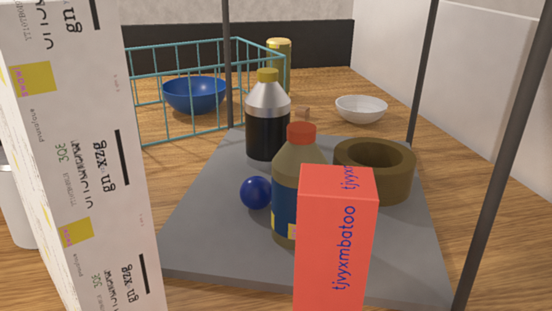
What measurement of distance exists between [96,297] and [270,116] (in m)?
0.34

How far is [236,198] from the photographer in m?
0.52

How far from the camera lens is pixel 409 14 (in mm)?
845

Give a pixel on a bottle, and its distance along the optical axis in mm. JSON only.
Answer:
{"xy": [265, 120], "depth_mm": 551}

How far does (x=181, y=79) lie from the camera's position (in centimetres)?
85.9

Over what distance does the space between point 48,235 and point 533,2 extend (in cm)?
283.9

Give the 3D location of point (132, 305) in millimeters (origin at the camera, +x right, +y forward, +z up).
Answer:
(-102, 281, -107)

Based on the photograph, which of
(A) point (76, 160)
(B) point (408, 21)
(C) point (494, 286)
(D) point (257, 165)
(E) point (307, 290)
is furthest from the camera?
(B) point (408, 21)

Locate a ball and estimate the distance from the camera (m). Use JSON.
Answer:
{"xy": [255, 192], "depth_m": 0.475}

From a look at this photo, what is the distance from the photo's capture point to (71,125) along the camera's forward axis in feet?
0.69

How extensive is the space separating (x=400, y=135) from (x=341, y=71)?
0.43 metres

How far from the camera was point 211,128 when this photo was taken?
756 millimetres

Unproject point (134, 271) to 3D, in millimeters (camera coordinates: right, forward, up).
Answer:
(-97, 271, -79)

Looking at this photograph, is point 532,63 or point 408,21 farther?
point 408,21

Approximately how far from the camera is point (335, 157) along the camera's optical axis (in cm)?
52.8

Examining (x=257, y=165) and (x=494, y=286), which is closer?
(x=494, y=286)

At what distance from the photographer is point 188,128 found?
0.76m

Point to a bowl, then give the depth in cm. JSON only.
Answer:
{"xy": [198, 89], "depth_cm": 87.4}

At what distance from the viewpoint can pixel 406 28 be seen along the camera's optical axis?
86.2 cm

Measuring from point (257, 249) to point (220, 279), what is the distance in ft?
0.18
